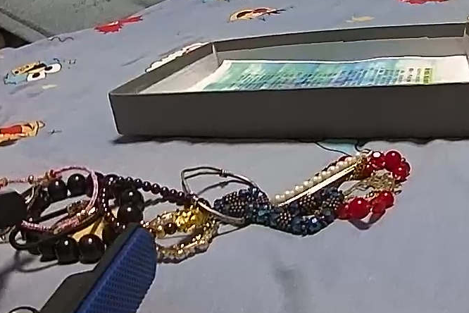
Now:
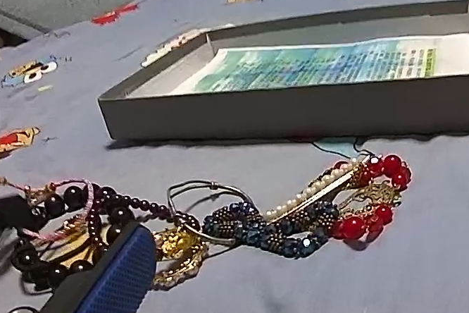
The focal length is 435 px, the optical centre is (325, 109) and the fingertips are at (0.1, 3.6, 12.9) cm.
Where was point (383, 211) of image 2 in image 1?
[385, 196]
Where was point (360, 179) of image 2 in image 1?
[362, 171]
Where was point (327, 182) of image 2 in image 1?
[332, 172]
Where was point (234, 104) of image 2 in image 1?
[243, 103]
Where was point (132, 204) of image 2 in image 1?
[142, 187]
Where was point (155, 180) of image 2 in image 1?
[164, 166]
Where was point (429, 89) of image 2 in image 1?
[428, 92]
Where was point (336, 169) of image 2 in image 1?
[341, 162]
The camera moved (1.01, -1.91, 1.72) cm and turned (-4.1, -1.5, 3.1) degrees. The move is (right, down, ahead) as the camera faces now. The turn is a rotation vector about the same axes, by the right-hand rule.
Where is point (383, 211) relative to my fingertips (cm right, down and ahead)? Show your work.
In image 1: (385, 196)
Lens distortion: small
Without the rotation = (385, 196) rotated by (4.1, 1.5, -3.1) degrees = (400, 161)
Disparity in y = 161 - 211 = -50 px
Pixels from centre = 161 - 109 = 52 px
Depth = (focal length * move down - pixels from centre * move ahead) / disparity = (435 * (-1.91) - 52 * 1.72) / (-50) = (-830.85 - 89.44) / (-50) = -920.29 / (-50) = 18.4 cm
Right of the camera = (x - centre x) * depth / focal length = (383 - 325) * 18.4 / 435 = 2.5 cm
Down from the camera = (y - centre y) * depth / focal length = (211 - 109) * 18.4 / 435 = 4.3 cm
Offset = (right, down, depth) - fingertips = (2.5, 4.3, 18.4) - (0.1, 3.6, 12.9) = (2.4, 0.7, 5.5) cm
Would the fingertips close on that exact spot? no
